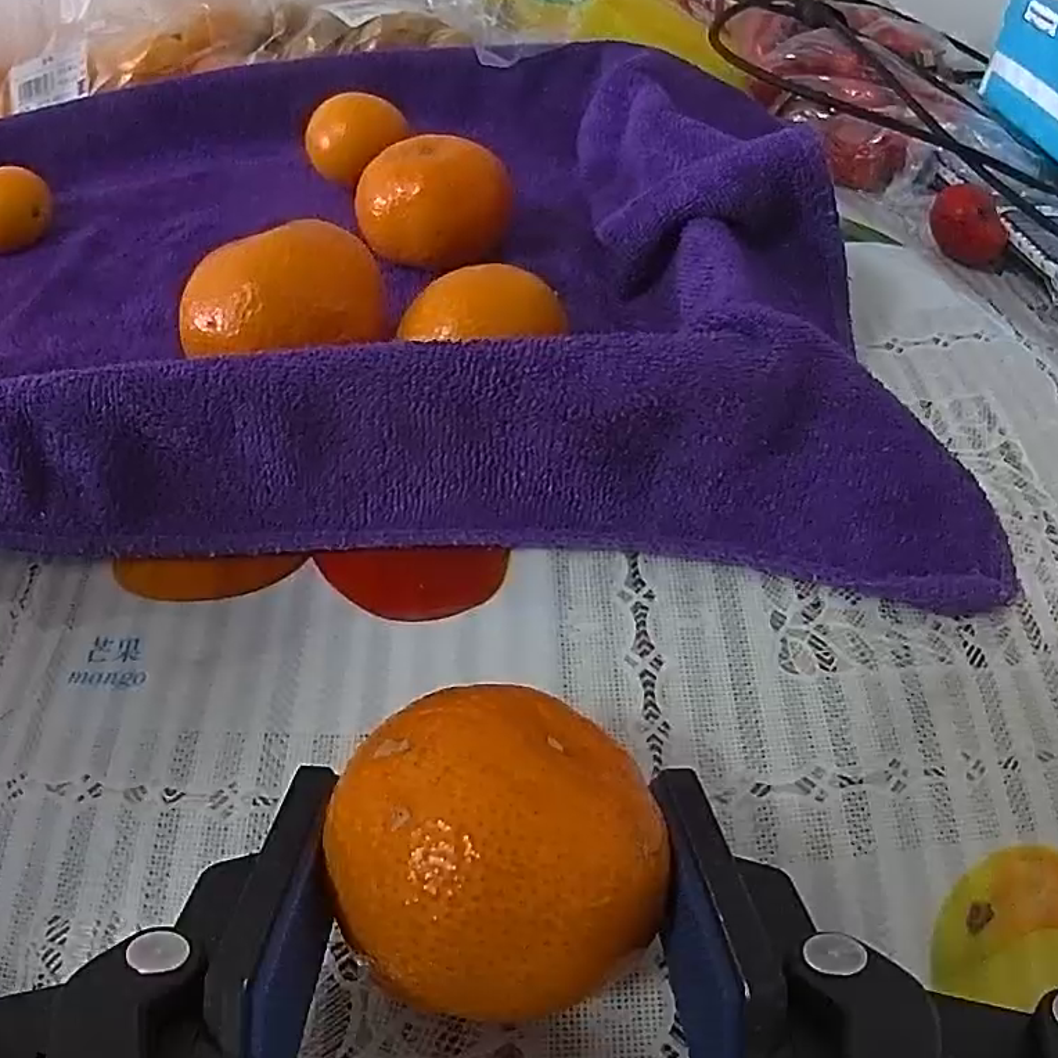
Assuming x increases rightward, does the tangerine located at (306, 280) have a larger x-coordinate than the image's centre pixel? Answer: no
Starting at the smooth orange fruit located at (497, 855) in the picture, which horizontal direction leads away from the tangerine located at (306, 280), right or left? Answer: right
